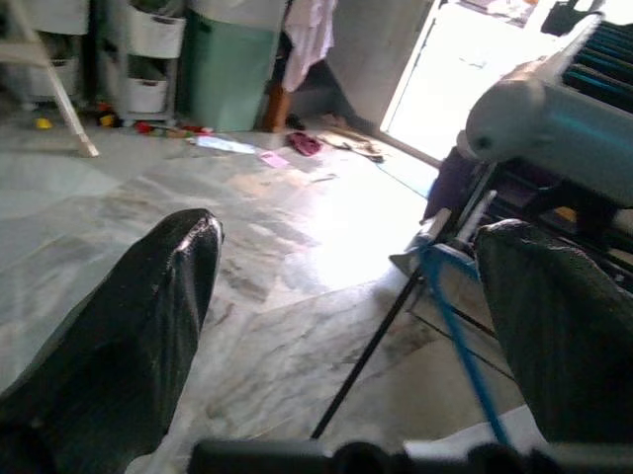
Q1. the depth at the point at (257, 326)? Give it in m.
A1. 1.102 m

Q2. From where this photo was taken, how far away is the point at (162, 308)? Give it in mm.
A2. 66 mm

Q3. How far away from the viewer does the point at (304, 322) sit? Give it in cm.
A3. 117.0 cm

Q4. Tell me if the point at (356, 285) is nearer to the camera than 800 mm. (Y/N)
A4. N

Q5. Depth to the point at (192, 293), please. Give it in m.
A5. 0.080 m

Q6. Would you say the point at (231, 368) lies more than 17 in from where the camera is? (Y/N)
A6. Y

